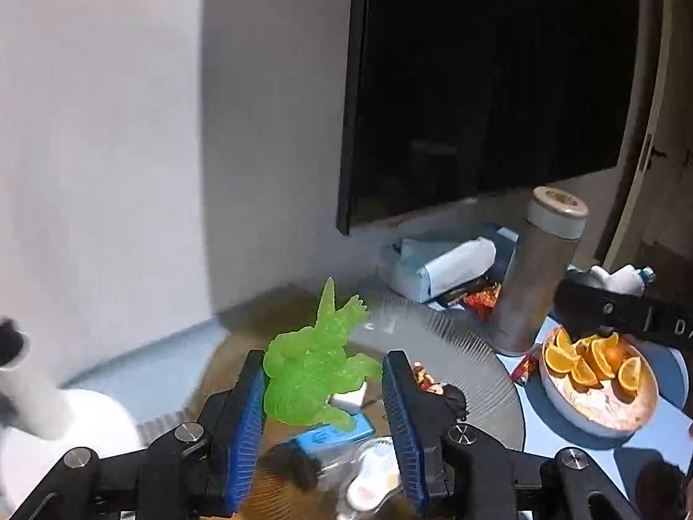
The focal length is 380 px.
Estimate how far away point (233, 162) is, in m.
0.347
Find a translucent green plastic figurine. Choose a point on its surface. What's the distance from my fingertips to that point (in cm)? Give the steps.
Where the fingertips would meet: pixel (322, 361), depth ≈ 13.1 cm
Translucent green plastic figurine: pixel (304, 362), depth ≈ 12.2 cm
Forward = object depth - fingertip depth = 12.2 - 13.1 = -0.9 cm
Right of the fingertips ≈ -0.6 cm
Down from the fingertips ≈ -0.2 cm
Straight-line distance = √(forward² + right² + down²) = √((-0.9)² + (-0.6)² + (-0.2)²) = 1.1 cm
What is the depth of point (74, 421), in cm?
28.5
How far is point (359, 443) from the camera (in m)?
0.297
